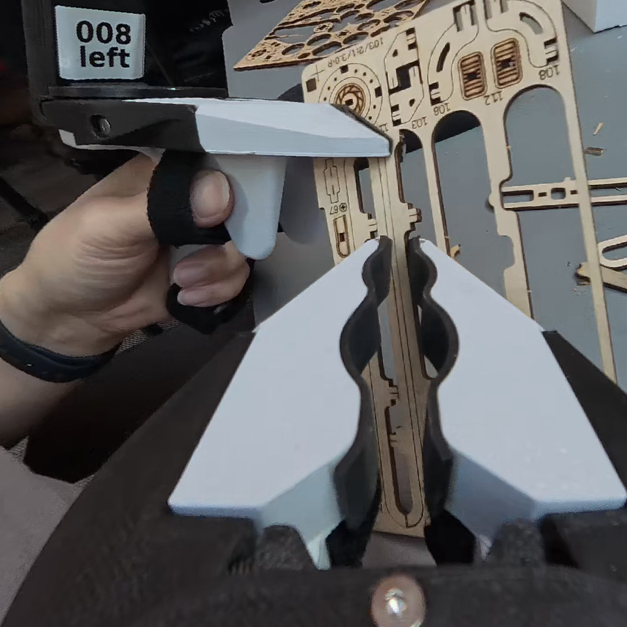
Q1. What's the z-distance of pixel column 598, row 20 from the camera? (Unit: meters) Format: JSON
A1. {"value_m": 0.294}

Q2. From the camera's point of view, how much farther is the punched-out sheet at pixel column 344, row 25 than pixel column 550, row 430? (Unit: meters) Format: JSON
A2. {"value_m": 0.402}

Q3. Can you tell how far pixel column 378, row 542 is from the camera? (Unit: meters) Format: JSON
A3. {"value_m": 0.167}

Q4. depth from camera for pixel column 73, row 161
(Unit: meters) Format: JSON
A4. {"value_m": 0.255}

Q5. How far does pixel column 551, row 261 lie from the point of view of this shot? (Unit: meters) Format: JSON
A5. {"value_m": 0.203}

